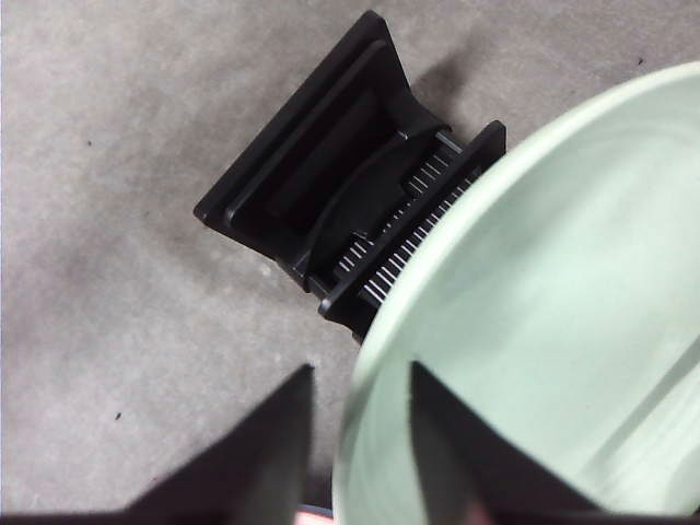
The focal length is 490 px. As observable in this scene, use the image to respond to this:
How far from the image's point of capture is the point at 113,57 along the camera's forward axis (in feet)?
1.103

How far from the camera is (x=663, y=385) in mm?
202

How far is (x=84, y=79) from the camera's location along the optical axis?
0.339 meters

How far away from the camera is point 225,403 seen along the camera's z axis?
0.904 ft

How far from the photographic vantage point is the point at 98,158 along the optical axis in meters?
0.325

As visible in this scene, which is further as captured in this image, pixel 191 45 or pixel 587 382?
pixel 191 45

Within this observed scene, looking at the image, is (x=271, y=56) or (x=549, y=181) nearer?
(x=549, y=181)

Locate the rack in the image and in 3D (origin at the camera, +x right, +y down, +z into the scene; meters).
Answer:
(316, 186), at (-0.020, -0.036, 0.240)

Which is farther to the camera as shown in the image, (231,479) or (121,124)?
(121,124)

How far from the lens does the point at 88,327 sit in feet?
1.000

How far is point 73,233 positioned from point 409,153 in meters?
0.224

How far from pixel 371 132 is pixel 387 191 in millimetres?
31

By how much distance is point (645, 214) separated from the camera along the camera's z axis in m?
0.158

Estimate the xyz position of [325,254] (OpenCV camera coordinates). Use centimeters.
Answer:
(-1.7, -0.3, 25.3)

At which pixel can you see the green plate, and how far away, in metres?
(525, 328), 0.159 metres

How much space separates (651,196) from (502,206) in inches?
2.55

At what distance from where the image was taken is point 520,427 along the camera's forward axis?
174 millimetres

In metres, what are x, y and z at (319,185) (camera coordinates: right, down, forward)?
(-0.019, -0.037, 0.241)

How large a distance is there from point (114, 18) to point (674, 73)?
359 mm
